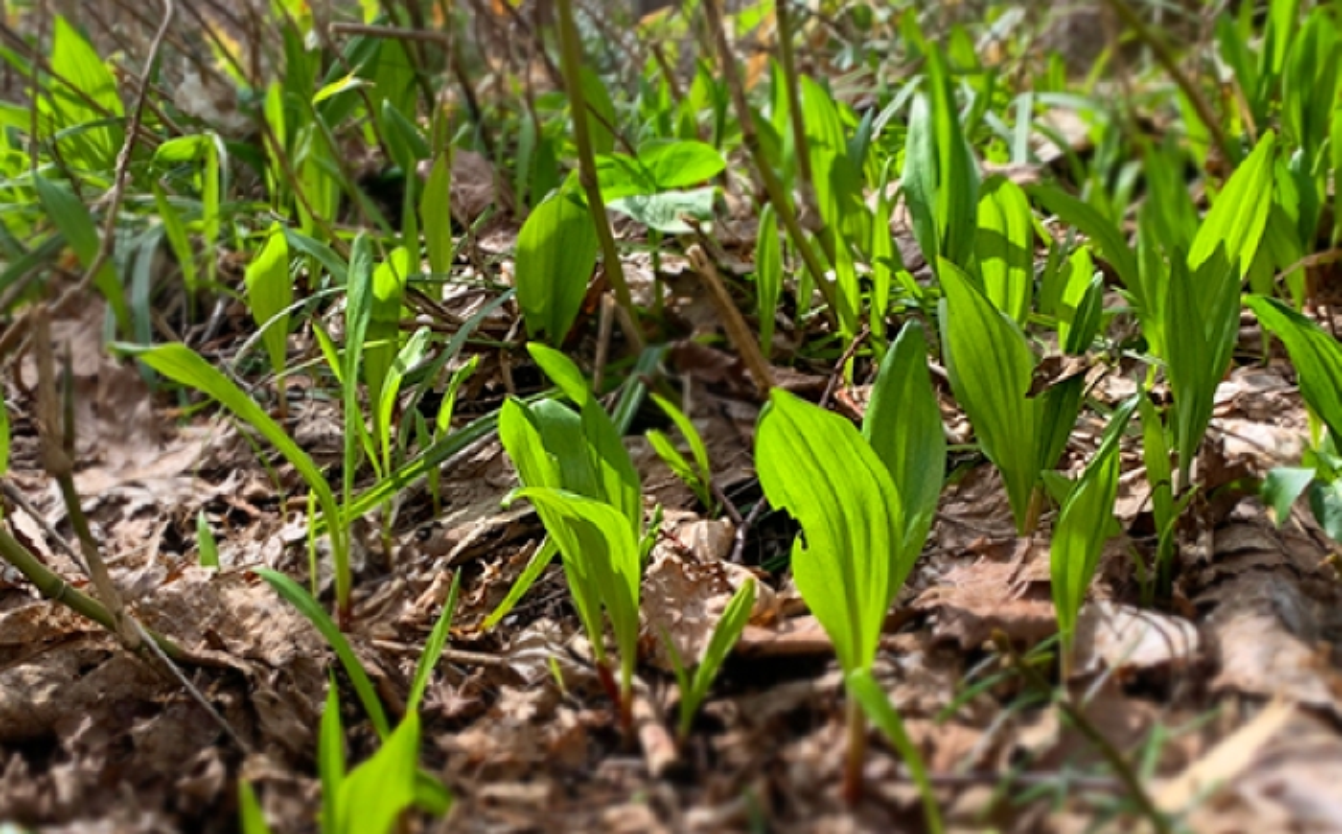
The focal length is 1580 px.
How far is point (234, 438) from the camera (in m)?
0.825
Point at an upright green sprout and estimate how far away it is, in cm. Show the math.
Pixel: (856, 505)
Endpoints: (848, 796), (909, 324)
Span in pixels = sqrt((909 - 848)^2 + (796 - 324)^2) = 476 px
Real span ≈ 15.4 cm
Depth = focal length * real span / span in pixels = 1580 * 15.4 / 476 = 51.1 cm
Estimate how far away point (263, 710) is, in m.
0.554
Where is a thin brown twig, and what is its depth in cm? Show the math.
Pixel: (733, 321)
Endpoints: (693, 246), (767, 393)
Span in pixels = sqrt((767 - 693)^2 + (393 - 246)^2) = 165 px
Real span ≈ 7.4 cm
Depth = focal length * real span / span in pixels = 1580 * 7.4 / 165 = 70.9 cm
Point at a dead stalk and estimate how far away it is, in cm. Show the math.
Pixel: (66, 470)
Endpoints: (35, 309), (127, 647)
Span in pixels = sqrt((127 - 35)^2 + (647 - 309)^2) = 350 px
Real span ≈ 11.0 cm
Depth = focal length * real span / span in pixels = 1580 * 11.0 / 350 = 49.7 cm
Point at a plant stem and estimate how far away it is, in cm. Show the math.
Pixel: (856, 752)
Endpoints: (852, 804), (856, 698)
Span in pixels = sqrt((856 - 852)^2 + (804 - 698)^2) = 106 px
Real span ≈ 3.1 cm
Depth = focal length * real span / span in pixels = 1580 * 3.1 / 106 = 46.2 cm
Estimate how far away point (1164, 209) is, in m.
0.757
